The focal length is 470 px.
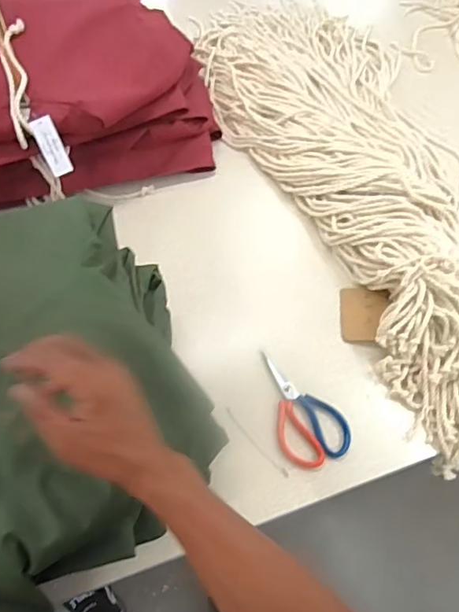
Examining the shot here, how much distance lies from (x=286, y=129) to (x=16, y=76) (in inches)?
18.73

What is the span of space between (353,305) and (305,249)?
0.14 meters

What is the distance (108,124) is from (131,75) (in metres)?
0.09

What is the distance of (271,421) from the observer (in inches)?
26.53

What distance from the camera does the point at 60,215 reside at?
20.04 inches

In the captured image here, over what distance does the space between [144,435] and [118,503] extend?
3.67 inches

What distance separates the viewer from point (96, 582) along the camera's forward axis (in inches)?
20.82

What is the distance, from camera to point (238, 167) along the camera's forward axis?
3.095 ft

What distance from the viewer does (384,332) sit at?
2.409ft

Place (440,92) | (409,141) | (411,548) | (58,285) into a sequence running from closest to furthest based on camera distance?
(58,285) → (409,141) → (440,92) → (411,548)

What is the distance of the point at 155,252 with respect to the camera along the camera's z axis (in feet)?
2.64

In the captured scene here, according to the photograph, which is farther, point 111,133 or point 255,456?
point 111,133

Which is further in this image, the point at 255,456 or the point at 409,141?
the point at 409,141

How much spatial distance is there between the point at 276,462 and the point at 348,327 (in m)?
0.25

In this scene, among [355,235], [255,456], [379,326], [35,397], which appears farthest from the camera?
[355,235]

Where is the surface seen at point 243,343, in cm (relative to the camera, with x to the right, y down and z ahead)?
(1.8, 6.8, 75.1)

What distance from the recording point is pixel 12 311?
45.5 cm

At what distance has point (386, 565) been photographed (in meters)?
1.43

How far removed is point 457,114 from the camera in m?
1.10

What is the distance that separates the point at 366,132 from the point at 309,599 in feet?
2.83

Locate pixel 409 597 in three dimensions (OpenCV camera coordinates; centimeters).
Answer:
(55.1, 90.5, 137.1)

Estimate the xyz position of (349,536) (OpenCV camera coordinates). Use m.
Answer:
(0.391, 0.766, 1.476)

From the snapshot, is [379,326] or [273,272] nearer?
[379,326]
